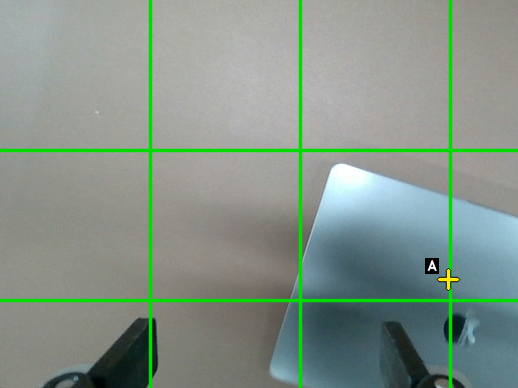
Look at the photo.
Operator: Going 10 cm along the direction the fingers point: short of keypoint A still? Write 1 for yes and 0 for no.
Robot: 1
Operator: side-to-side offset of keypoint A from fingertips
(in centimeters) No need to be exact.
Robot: 15 right
